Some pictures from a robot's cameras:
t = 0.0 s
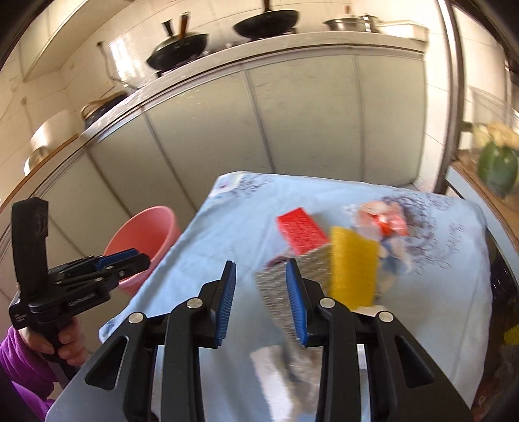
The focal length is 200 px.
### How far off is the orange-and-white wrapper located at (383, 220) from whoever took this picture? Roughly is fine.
22 centimeters

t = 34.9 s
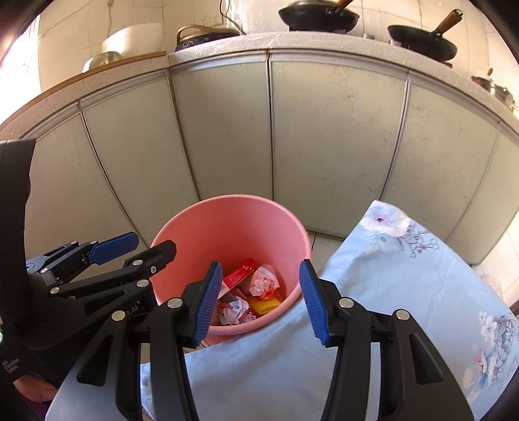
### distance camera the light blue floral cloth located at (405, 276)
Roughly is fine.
20 centimeters

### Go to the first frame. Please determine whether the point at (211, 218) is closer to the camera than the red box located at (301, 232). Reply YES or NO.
NO

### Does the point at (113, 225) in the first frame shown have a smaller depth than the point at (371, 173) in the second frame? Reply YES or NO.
NO

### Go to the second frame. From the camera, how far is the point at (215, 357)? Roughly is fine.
15 centimeters

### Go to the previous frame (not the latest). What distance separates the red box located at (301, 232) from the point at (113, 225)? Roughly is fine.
91 centimeters

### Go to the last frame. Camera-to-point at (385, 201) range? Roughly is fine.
59 centimeters

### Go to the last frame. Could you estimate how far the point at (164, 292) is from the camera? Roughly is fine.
23 centimeters

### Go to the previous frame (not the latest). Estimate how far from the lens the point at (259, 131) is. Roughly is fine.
67 centimeters

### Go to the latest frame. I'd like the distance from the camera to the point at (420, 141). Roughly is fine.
41 centimeters

